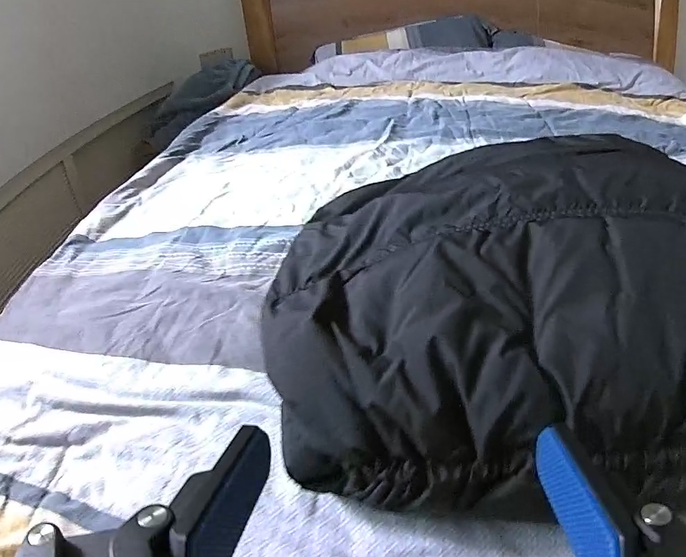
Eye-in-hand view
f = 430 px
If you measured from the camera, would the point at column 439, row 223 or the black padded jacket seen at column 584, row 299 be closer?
the black padded jacket seen at column 584, row 299
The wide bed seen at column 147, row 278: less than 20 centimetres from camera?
nope
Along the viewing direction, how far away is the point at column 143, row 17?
approx. 144.3 centimetres
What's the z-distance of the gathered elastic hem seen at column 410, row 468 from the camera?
approx. 19.8 centimetres
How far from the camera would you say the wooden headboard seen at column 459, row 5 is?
approx. 136.4 centimetres
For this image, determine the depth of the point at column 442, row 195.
approx. 31.0 centimetres
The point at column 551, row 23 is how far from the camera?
approx. 131.8 centimetres
